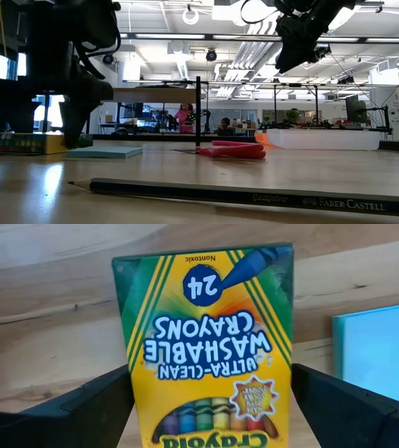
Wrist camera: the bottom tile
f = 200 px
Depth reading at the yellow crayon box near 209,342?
Somewhere near 3.4 inches.
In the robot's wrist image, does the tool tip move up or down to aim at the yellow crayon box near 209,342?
In the picture, up.
